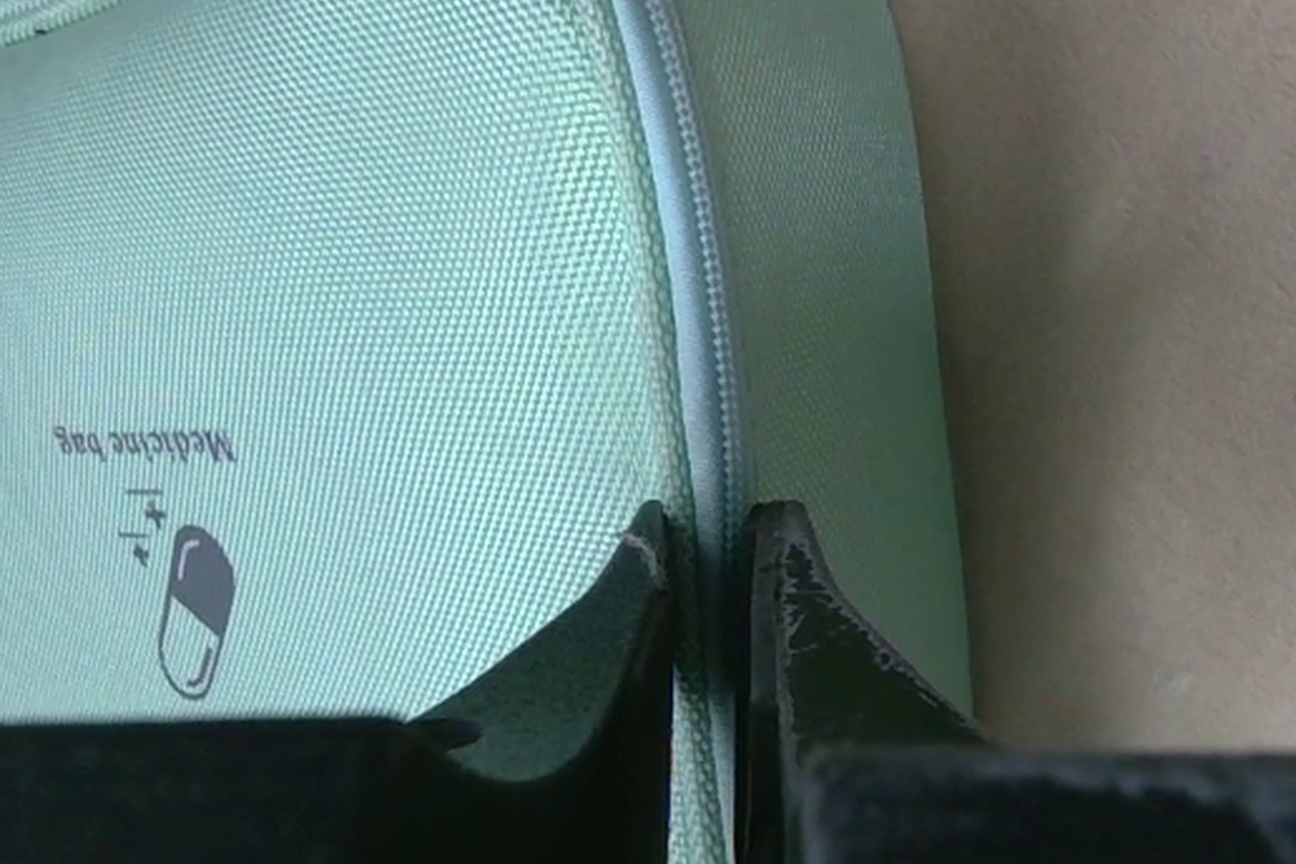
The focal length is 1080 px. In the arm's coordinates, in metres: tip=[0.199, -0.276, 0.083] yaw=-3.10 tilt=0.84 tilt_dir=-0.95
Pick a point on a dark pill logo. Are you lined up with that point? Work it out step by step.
Dark pill logo: pixel (197, 578)
Where the gripper would land if it went straight down: (844, 474)
Error right in the image ≈ -0.109 m
Error up in the image ≈ -0.025 m
Image right, in the arm's axes = (cos(yaw), sin(yaw)) = (cos(-3.10), sin(-3.10)) = (-0.999, -0.042)
Image up, in the arm's axes = (-sin(yaw), cos(yaw)) = (0.042, -0.999)
Move = error right × image right + error up × image up = -0.109 × (-0.999, -0.042) + (-0.025) × (0.042, -0.999) = (0.108, 0.030) m
New position = tip + move = (0.199, -0.276) + (0.108, 0.030) = (0.307, -0.246) m
Length of the move = √(0.108² + 0.030²) = 0.112 m
Lined up (within 0.02 m)? 0.112 ≥ 0.02, so no
